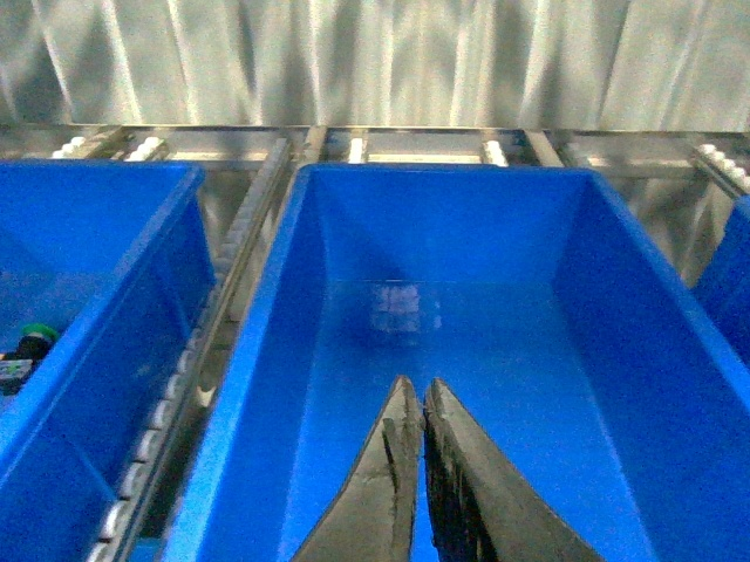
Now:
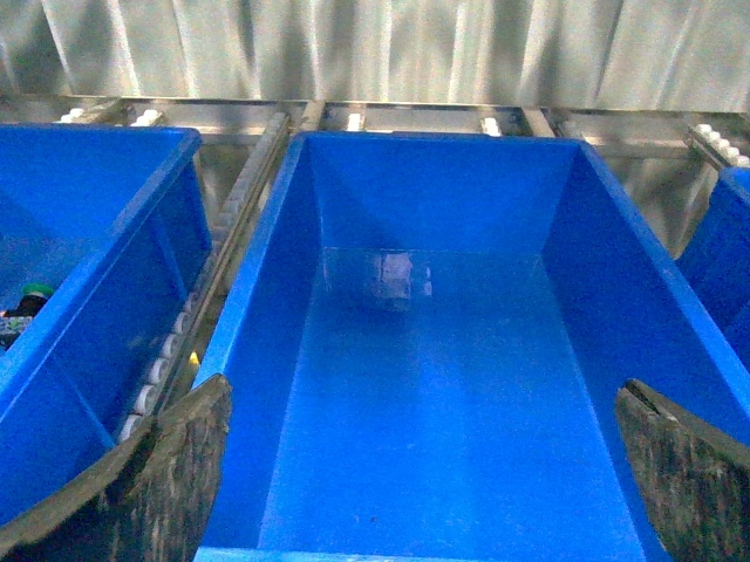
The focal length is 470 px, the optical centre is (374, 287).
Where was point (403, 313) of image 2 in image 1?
[413, 348]
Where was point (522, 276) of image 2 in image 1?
[532, 306]
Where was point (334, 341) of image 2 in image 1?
[342, 379]
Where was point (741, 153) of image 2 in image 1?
[746, 173]
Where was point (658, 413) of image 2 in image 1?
on the gripper
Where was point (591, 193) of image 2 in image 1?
[603, 224]
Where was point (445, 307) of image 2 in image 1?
[455, 340]
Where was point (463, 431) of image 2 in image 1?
hidden
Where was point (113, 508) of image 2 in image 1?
on the gripper
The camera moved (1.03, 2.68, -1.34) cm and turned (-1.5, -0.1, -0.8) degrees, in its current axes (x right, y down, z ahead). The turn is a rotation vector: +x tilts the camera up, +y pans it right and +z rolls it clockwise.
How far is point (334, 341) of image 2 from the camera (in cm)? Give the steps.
Same point in image 1: (342, 379)
Lens distortion: small
Without the rotation = (342, 379) rotated by (1.5, 0.1, 0.8) degrees = (342, 366)
Shift in y = 366 - 341 = 25 px
Pixels from centre = 366 - 287 = 79 px
Depth = (focal length * move down - pixels from centre * move ahead) / shift = (470 * 2.68 - 79 * (-1.34)) / 25 = (1259.6 - (-105.86)) / 25 = 1365.46 / 25 = 54.6 cm
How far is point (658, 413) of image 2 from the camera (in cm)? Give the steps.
Same point in image 1: it moves with the camera, so can't triangulate
Estimated depth: about 8.8 cm
